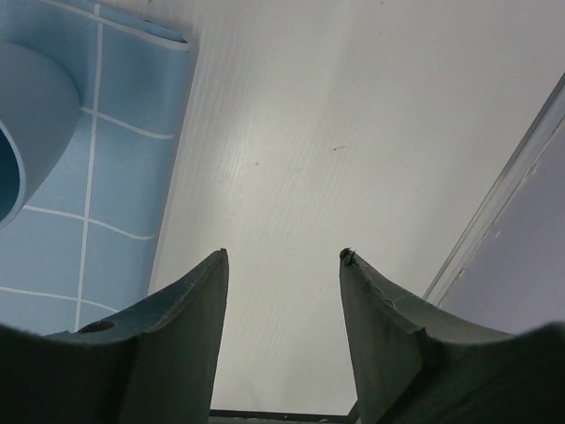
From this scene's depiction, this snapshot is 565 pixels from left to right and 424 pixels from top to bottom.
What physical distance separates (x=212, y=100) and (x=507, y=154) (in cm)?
23.9

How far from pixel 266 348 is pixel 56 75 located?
298 millimetres

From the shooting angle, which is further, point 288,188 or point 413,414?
point 288,188

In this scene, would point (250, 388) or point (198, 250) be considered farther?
point (250, 388)

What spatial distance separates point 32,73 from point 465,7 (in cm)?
25.5

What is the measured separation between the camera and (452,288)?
42.9cm

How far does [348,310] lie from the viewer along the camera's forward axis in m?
0.125

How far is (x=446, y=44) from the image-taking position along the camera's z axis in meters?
0.244

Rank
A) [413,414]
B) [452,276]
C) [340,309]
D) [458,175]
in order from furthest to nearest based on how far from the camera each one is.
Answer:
[452,276], [340,309], [458,175], [413,414]

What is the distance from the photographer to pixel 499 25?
24.2 cm

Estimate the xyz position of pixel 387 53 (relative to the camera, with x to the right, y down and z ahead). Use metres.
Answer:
(0.070, -0.106, 0.242)

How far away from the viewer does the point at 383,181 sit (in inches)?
11.50

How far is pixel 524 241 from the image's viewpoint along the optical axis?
1.164 feet

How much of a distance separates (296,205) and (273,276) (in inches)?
2.94

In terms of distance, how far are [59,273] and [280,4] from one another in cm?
26.0

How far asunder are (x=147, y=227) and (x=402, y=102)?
0.210 meters

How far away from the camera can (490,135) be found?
28.4 cm

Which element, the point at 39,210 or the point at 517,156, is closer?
the point at 39,210

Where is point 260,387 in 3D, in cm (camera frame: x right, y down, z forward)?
(-2.5, 19.8, 40.8)

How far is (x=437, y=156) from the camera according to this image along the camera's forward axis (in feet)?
0.944

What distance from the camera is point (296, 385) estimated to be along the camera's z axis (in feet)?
1.361

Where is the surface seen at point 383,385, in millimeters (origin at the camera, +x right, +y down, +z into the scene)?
(23, 39, 81)

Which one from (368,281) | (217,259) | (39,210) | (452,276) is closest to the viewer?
(368,281)
